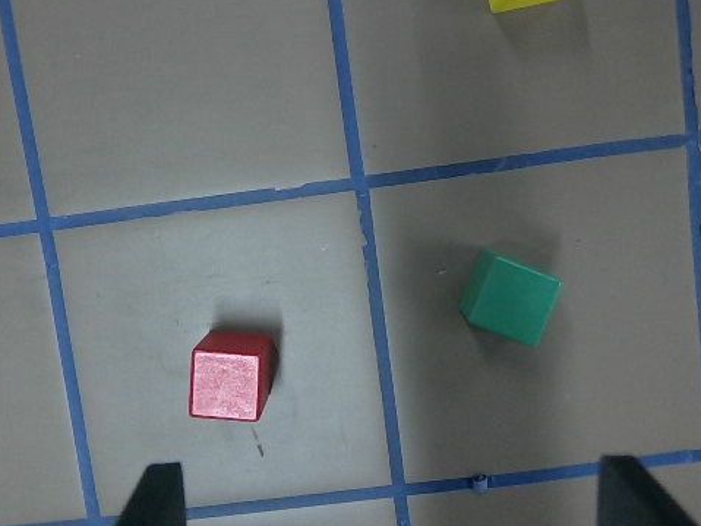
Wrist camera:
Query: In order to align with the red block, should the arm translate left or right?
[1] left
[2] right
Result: 1
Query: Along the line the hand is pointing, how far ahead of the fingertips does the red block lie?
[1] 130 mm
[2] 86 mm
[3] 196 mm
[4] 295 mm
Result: 4
